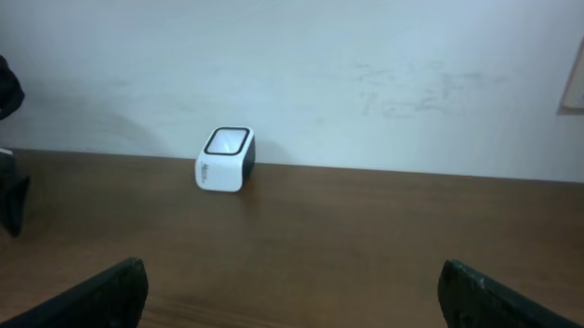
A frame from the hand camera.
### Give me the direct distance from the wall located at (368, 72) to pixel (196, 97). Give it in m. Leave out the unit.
0.363

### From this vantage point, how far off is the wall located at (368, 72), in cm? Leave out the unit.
56.7

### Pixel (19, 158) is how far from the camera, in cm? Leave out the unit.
73.9

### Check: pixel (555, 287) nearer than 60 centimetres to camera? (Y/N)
Y

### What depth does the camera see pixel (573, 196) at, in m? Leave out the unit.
0.516

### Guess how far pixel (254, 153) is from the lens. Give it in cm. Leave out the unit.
63.6

